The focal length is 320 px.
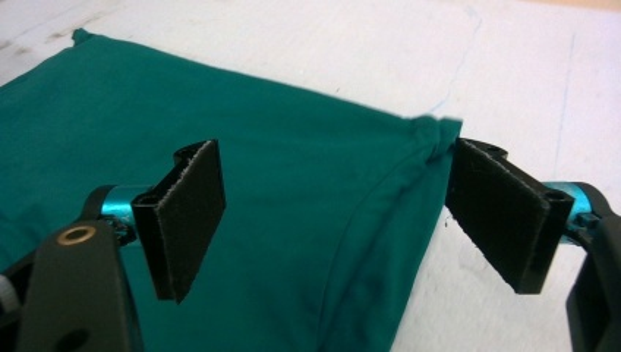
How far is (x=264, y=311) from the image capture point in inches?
5.79

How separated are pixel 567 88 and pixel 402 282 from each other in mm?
190

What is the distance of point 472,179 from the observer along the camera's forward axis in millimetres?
98

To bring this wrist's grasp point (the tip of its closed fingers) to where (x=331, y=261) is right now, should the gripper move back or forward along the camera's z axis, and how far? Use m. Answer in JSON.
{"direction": "forward", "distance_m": 0.047}

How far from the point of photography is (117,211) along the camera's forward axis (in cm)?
7.8

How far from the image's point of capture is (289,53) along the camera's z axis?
0.28 meters

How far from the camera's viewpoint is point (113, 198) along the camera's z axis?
81 millimetres

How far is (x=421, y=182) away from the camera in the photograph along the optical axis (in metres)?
0.18

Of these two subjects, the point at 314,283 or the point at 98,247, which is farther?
the point at 314,283

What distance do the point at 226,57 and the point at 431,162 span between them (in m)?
0.21

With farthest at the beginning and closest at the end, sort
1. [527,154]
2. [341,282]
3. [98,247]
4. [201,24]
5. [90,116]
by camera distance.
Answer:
1. [201,24]
2. [90,116]
3. [527,154]
4. [341,282]
5. [98,247]

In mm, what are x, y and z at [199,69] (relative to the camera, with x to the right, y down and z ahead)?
(-94, -91, 272)

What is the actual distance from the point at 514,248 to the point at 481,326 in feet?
0.25

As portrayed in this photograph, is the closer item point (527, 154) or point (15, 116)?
point (527, 154)

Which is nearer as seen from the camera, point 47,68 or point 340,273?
point 340,273

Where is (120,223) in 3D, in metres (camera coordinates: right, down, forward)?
(-0.046, 0.012, 0.077)

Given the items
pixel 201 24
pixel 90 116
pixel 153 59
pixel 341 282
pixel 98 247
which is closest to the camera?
pixel 98 247

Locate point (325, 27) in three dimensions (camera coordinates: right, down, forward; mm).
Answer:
(15, -143, 306)

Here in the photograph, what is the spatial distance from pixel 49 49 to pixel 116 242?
0.40 metres

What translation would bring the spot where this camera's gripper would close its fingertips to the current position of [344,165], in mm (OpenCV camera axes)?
(12, -13, 82)

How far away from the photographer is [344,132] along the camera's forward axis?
20.9 centimetres

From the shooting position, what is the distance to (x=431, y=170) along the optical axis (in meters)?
0.18

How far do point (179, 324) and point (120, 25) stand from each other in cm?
35.3

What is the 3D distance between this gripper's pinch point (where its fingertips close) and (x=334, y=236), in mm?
60

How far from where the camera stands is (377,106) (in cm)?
23.0

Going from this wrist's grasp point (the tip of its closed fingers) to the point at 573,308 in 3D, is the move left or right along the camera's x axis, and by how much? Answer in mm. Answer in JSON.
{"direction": "right", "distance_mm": 50}

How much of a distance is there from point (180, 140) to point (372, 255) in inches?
5.84
